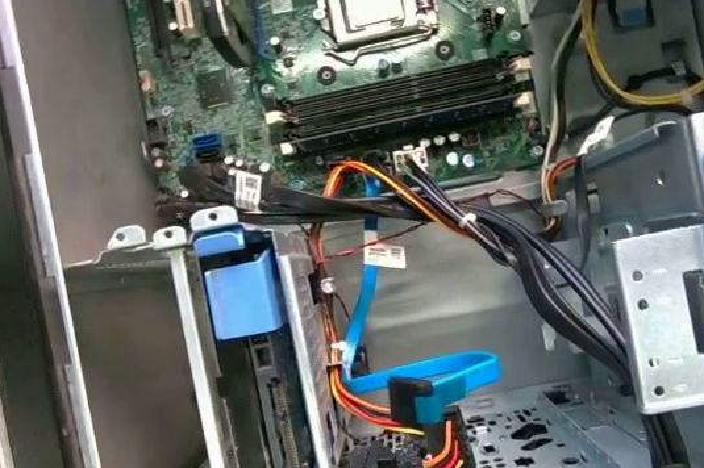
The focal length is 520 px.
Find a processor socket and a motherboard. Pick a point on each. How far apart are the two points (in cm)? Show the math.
Processor socket: at (374, 3), depth ≈ 32.0 cm
Motherboard: at (292, 59), depth ≈ 32.7 cm
Offset across the image ≈ 6.0 cm
Depth offset = 32.7 − 32.0 = 0.7 cm
Total distance = √(offset across the image² + depth offset²) = √(6.0² + 0.7²) = 6.0 cm
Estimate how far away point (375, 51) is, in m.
0.324
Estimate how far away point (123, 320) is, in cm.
26.8
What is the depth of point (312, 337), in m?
0.222
